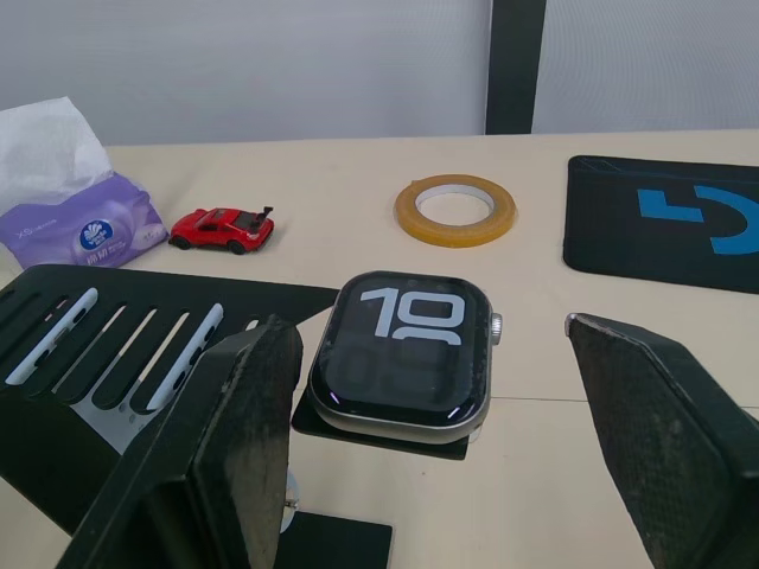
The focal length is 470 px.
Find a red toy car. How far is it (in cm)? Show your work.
Pixel: (241, 231)
Endpoints: (171, 233), (271, 229)
Size in the image = sqrt((271 - 171)**2 + (233 - 229)**2) = 100 px
Real size ~ 9.7 cm
Distance = focal length * real size / size in the image = 470 * 9.7 / 100 = 45.6 cm
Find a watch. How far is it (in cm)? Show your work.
Pixel: (401, 364)
Endpoints: (321, 341), (490, 369)
Size in the image = sqrt((490 - 321)**2 + (369 - 341)**2) = 171 px
Real size ~ 3.6 cm
Distance = focal length * real size / size in the image = 470 * 3.6 / 171 = 9.9 cm
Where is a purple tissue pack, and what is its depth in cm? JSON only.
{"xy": [107, 224], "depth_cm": 40.5}
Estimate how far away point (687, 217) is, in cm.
42.0
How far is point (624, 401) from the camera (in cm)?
8.0
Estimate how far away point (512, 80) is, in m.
0.674
